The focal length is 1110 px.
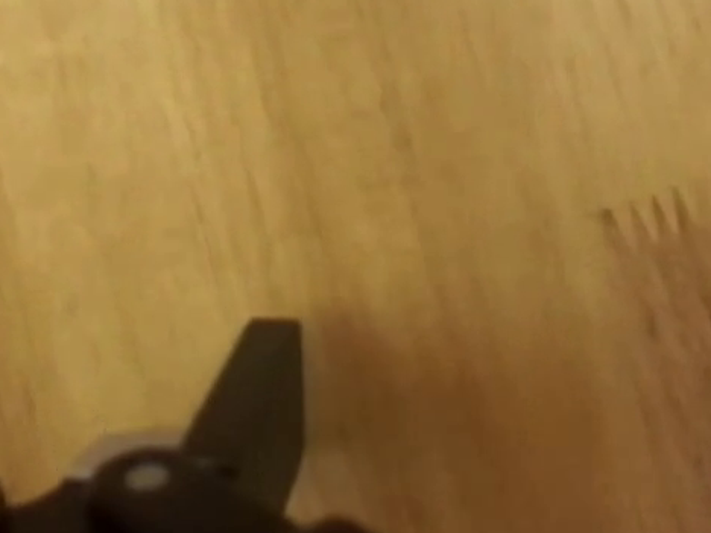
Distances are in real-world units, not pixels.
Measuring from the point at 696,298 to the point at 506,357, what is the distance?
0.028m

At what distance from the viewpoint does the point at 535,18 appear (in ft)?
0.495

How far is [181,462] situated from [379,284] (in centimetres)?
4.8

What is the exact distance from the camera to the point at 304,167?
0.153 m

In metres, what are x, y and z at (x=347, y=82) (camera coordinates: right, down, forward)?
(-0.001, -0.025, 0.152)

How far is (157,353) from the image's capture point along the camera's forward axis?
6.12 inches

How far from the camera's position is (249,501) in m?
0.108

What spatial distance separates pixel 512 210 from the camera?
0.153m

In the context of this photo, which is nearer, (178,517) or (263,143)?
(178,517)

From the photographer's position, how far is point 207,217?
0.154 metres

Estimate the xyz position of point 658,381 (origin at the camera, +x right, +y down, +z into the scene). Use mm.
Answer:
(42, 16, 155)

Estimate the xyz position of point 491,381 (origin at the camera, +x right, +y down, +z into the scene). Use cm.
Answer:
(1.9, 1.6, 15.6)

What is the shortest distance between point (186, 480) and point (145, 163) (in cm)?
5.6

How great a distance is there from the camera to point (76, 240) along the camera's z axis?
0.506ft

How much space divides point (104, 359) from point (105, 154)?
28 millimetres

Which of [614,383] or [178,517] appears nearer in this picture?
[178,517]

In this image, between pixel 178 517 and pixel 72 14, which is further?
pixel 72 14

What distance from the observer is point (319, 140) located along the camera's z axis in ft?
0.501

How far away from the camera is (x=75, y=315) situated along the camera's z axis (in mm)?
155

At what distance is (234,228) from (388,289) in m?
0.023
